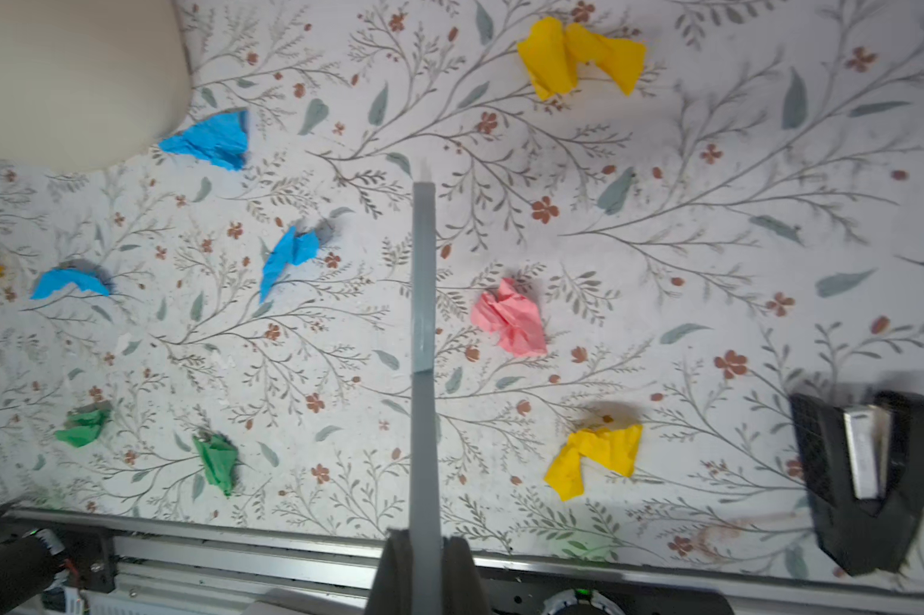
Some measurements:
Once the picture is rotated 180 degrees, which would have the larger top-origin y pixel value, the pink scrap at (506, 314) or the blue scrap at (215, 140)? Answer in JSON. -> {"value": "the blue scrap"}
Would the blue scrap at (215, 140) be in the half of this photo touching the neighbouring image if the neighbour went on the right? Answer in JSON. -> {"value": "no"}
Camera's view: is leftward or rightward the way to push the pink scrap at (506, 314) so it ends up touching the blue scrap at (215, 140)? Answer in JSON. -> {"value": "leftward"}
If someone viewed this photo upside down, would the blue scrap at (215, 140) look lower than the pink scrap at (506, 314) to them? Answer in JSON. -> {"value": "yes"}
